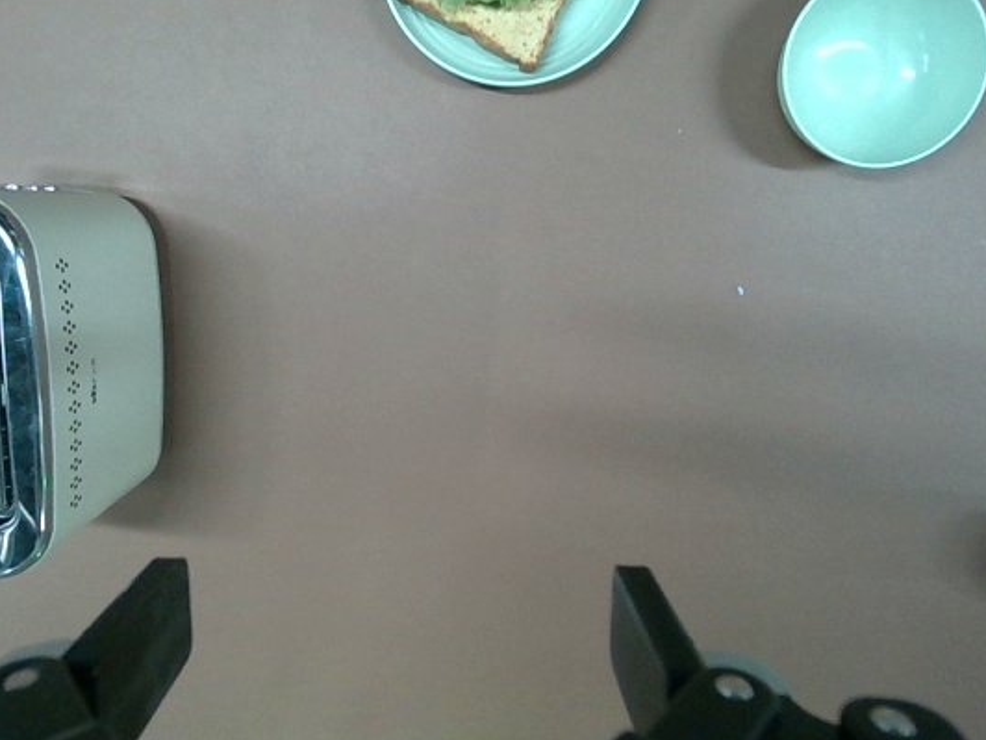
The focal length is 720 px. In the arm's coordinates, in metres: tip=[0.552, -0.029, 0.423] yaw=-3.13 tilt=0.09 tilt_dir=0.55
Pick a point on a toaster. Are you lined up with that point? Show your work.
Toaster: pixel (19, 288)
Spot straight below the gripper: (474, 338)
Offset right in the image ≈ -0.263 m
Offset up in the image ≈ 0.058 m
Image right, in the arm's axes = (cos(yaw), sin(yaw)) = (cos(-3.13), sin(-3.13)) = (-1.000, -0.012)
Image up, in the arm's axes = (-sin(yaw), cos(yaw)) = (0.012, -1.000)
Move = offset right × image right + offset up × image up = -0.263 × (-1.000, -0.012) + 0.058 × (0.012, -1.000) = (0.264, -0.055) m
Target = tip + move = (0.552, -0.029) + (0.264, -0.055) = (0.816, -0.084) m
Length of the move = √(0.264² + (-0.055)²) = 0.270 m
Lined up (within 0.02 m)? 0.270 ≥ 0.02, so no
